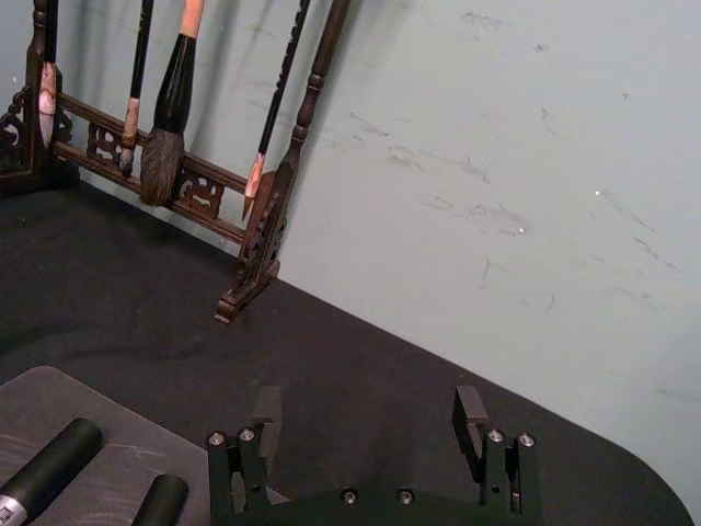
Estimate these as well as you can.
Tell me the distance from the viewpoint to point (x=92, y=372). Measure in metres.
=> about 0.275 metres
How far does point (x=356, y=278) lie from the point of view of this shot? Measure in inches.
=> about 16.7 inches
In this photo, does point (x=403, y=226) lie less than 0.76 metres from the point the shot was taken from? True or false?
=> true
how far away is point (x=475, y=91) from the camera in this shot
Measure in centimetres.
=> about 33.6 centimetres
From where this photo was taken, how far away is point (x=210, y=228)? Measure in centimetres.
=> about 38.5 centimetres
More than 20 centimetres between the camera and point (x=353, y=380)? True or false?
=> true
